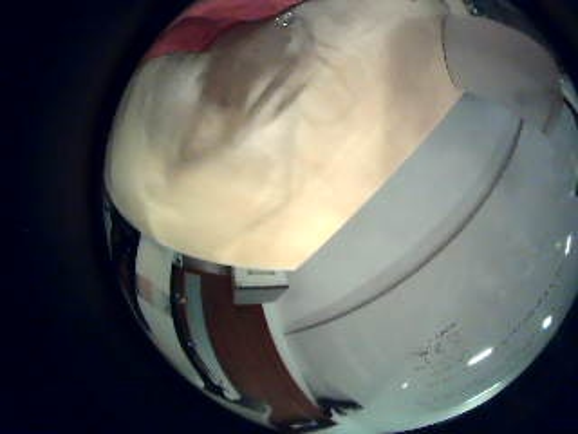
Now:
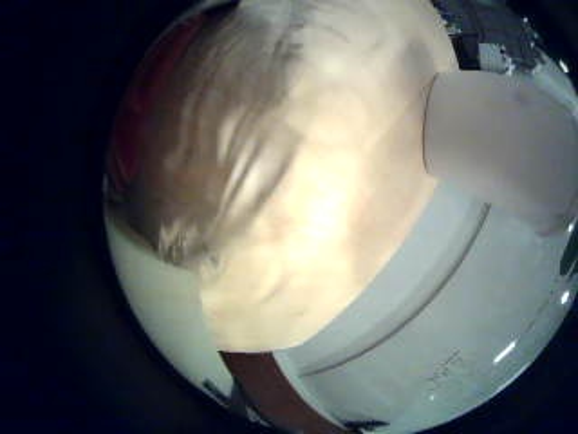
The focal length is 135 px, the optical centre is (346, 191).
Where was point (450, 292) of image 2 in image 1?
[453, 253]
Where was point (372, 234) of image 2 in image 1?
[404, 89]
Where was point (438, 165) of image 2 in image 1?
[454, 61]
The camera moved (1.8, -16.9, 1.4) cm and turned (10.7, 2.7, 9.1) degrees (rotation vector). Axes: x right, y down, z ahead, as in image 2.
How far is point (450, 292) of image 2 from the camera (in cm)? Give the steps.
Match in image 1: (453, 253)
Lens distortion: too large to triangulate
Estimated depth ≈ 40.0 cm
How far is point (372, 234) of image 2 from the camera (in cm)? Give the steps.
Match in image 1: (404, 89)
Lens distortion: too large to triangulate
Estimated depth ≈ 15.9 cm
